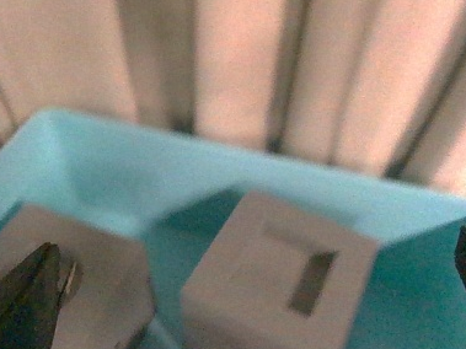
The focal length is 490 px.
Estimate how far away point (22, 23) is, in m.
0.33
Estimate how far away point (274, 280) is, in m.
0.28
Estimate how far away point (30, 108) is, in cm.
39.6
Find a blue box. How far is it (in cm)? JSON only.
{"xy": [148, 177], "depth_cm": 37.3}
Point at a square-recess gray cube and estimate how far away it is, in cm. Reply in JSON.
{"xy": [271, 296], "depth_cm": 27.2}
